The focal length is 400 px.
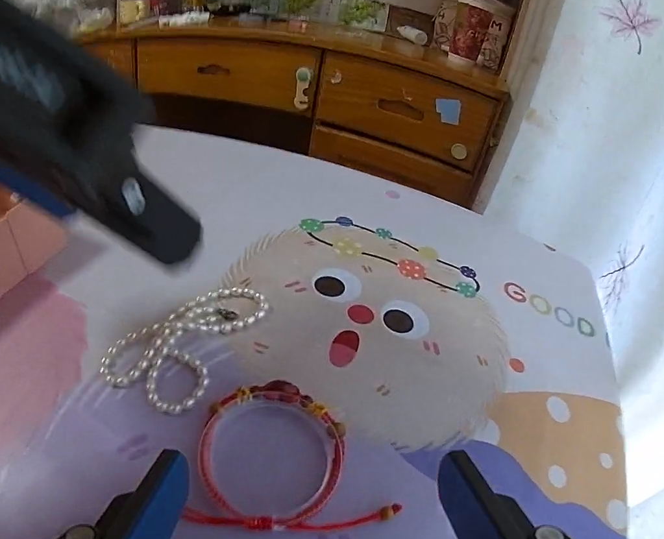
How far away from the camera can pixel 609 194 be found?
0.317 metres

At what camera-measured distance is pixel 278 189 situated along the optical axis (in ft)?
1.040

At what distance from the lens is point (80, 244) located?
235 mm

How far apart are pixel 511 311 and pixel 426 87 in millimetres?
557

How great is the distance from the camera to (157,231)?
104 mm

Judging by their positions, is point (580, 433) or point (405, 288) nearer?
point (580, 433)

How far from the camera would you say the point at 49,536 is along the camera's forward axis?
100 millimetres

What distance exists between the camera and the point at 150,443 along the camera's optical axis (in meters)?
0.143

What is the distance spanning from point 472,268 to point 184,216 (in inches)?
8.61

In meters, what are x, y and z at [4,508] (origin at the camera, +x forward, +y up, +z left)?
(0.101, -0.093, 0.141)

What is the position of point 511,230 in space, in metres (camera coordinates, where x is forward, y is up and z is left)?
(0.340, 0.042, -0.165)

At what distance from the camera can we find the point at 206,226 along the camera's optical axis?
0.266 meters

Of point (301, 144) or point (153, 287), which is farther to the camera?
point (301, 144)

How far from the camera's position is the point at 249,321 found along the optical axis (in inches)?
7.98

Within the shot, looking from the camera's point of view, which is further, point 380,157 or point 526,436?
point 380,157

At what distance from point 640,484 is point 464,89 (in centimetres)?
66.7

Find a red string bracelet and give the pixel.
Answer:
(276, 454)

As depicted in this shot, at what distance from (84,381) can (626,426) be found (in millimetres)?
319
